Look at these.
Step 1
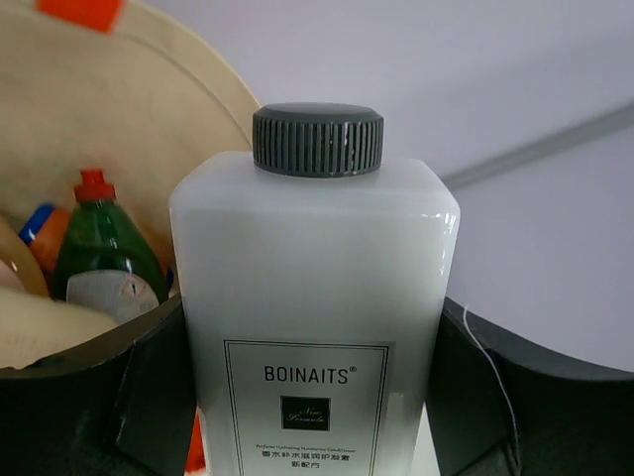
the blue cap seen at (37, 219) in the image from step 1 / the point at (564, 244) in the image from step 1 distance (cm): 82.8
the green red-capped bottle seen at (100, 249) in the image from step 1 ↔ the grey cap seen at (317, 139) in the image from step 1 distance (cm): 28.8
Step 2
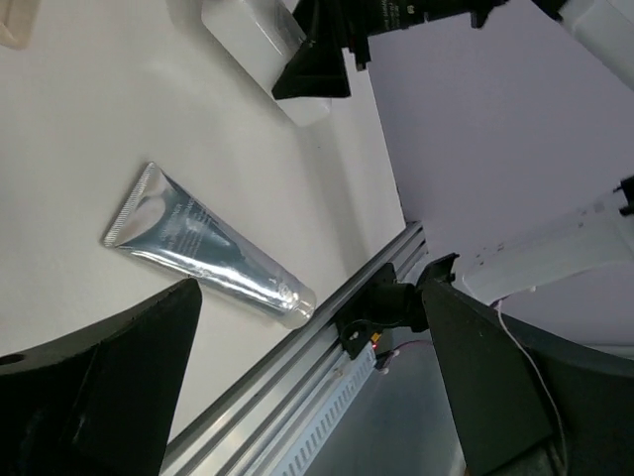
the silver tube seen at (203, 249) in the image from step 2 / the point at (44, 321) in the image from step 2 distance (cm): 11.9
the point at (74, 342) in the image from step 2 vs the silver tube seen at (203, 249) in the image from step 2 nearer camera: point at (74, 342) in the image from step 2
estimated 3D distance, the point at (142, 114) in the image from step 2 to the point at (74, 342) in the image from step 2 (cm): 26.8
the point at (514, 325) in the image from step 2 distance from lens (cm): 9.9
